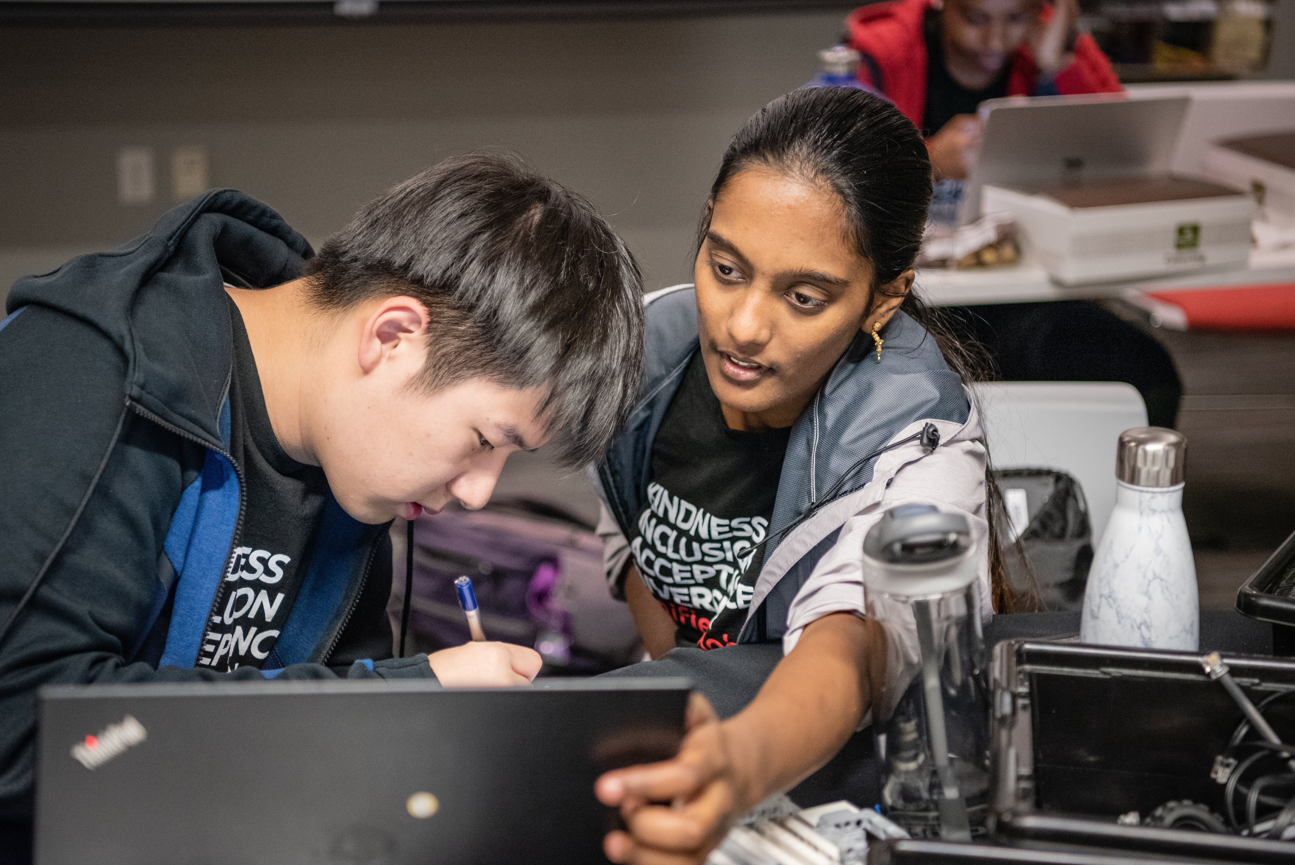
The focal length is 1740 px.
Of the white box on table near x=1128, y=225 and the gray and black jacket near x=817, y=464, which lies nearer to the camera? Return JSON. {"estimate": "gray and black jacket"}
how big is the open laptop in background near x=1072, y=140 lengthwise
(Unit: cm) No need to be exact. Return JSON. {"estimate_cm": 31}
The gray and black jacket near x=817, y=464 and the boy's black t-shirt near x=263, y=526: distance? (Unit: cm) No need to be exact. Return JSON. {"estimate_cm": 51}
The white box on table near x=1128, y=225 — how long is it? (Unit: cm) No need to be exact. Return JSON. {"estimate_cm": 38}
